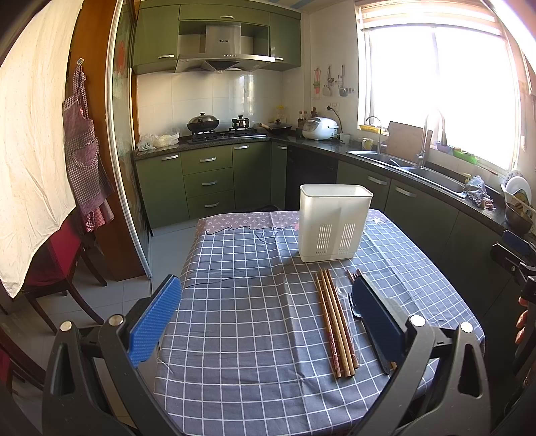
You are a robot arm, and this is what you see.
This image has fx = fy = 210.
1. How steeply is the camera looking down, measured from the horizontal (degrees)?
28
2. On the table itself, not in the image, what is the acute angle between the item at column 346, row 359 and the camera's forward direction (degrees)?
1
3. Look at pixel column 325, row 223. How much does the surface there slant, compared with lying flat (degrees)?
87
